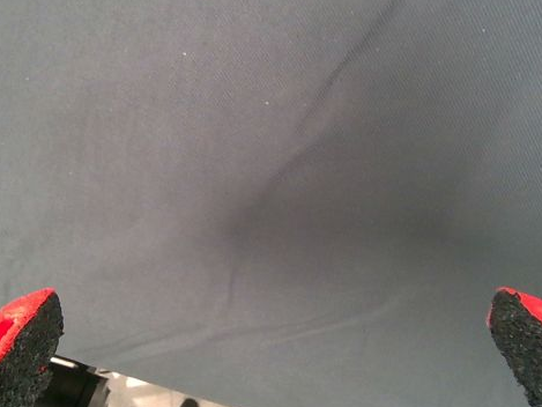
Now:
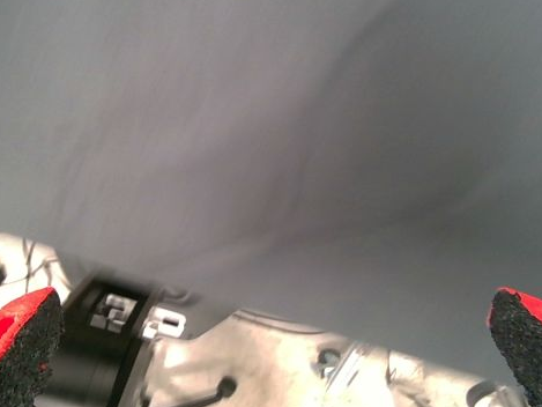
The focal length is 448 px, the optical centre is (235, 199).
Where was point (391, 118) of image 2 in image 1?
[314, 235]
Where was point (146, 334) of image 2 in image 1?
[101, 375]
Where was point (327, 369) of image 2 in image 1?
hidden
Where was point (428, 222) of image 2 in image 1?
[350, 321]
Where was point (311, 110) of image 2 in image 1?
[242, 224]
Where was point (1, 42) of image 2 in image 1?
out of view
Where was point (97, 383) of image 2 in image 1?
out of view
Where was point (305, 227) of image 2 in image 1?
[239, 321]
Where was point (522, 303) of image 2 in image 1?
on the gripper
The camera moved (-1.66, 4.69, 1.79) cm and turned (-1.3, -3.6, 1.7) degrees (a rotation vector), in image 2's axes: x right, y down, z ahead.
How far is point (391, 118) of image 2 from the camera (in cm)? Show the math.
Same point in image 1: (314, 235)
Lens distortion: small
Without the rotation = (314, 235) rotated by (1.3, 3.6, -1.7) degrees = (344, 222)
Parallax in y = 222 - 118 = 104 px
Pixels from centre = 222 - 199 = 23 px
Depth = (focal length * move down - pixels from centre * move ahead) / parallax = (448 * 4.69 - 23 * 1.79) / 104 = (2101.12 - 41.17) / 104 = 2059.95 / 104 = 19.8 cm
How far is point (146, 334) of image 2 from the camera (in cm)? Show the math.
Same point in image 1: (101, 375)
Lens distortion: small
Without the rotation = (101, 375) rotated by (1.3, 3.6, -1.7) degrees = (137, 364)
Parallax in y = 364 - 334 = 30 px
Pixels from centre = 364 - 199 = 165 px
Depth = (focal length * move down - pixels from centre * move ahead) / parallax = (448 * 4.69 - 165 * 1.79) / 30 = (2101.12 - 295.35) / 30 = 1805.77 / 30 = 60.2 cm
